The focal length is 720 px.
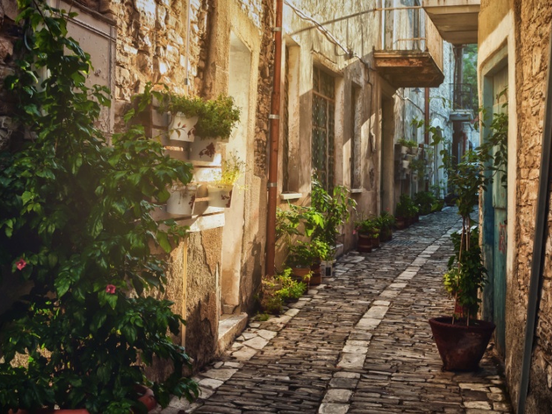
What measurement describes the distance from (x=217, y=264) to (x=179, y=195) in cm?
158

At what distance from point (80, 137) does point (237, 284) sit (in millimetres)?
4289

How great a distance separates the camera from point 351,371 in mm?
6166

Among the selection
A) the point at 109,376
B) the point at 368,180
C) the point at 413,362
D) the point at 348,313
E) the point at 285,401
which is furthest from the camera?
the point at 368,180

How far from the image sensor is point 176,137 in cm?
512

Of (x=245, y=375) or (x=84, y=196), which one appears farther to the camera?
(x=245, y=375)

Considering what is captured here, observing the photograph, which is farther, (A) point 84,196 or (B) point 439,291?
(B) point 439,291

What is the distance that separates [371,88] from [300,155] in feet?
17.2

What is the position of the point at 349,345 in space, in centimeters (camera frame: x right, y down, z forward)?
(72, 135, 702)

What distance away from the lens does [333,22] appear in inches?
460

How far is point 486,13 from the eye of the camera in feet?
22.5

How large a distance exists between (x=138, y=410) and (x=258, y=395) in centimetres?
210

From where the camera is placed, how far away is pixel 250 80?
7.78 meters

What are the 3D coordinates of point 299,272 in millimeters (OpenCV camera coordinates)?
(319, 881, 9572)

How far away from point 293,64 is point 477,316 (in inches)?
176

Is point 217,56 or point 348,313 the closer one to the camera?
point 217,56

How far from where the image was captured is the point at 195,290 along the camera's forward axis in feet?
20.0

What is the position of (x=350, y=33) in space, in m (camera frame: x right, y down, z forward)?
(1.34, -3.13, 12.87)

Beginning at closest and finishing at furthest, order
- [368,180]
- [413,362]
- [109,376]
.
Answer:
[109,376] → [413,362] → [368,180]

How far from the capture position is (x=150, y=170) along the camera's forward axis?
3.74 meters

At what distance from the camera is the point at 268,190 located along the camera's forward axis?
28.5 feet

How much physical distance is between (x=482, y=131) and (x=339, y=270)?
459 centimetres

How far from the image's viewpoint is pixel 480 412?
5.16 meters
